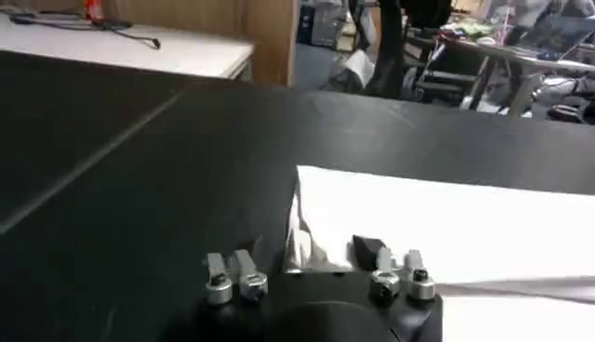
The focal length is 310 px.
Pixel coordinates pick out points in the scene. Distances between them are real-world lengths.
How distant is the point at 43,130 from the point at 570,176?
0.65 metres

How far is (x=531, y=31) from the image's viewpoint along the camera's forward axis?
5.938ft

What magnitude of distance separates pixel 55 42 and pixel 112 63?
10.11 inches

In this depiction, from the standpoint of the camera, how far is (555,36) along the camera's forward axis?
5.465 ft

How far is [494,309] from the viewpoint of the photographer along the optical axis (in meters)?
0.19

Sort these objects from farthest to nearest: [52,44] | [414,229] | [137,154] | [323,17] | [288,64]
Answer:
1. [323,17]
2. [288,64]
3. [52,44]
4. [137,154]
5. [414,229]

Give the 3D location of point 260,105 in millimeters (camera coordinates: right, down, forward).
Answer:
(-57, -108, 503)

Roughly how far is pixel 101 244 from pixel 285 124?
28.1cm

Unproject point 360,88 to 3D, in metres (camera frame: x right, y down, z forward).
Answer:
(0.761, -0.967, 3.597)

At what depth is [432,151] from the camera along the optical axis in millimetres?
414

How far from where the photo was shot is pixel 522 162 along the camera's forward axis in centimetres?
41.6

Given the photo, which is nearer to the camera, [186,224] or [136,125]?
[186,224]

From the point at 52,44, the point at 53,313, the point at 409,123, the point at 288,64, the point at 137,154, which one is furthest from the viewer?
the point at 288,64

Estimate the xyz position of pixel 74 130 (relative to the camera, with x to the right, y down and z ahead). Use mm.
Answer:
(-264, -48, 364)

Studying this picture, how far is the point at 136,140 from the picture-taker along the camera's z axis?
359 millimetres

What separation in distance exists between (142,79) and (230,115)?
0.730 ft

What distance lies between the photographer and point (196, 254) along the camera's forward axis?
0.741 ft

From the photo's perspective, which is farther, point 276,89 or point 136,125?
point 276,89

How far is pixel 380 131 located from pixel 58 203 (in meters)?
0.39

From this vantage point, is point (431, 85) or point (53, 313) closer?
point (53, 313)

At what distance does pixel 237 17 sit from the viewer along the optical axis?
129.1cm

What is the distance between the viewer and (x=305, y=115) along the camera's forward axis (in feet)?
1.58

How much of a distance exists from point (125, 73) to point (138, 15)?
2.882ft
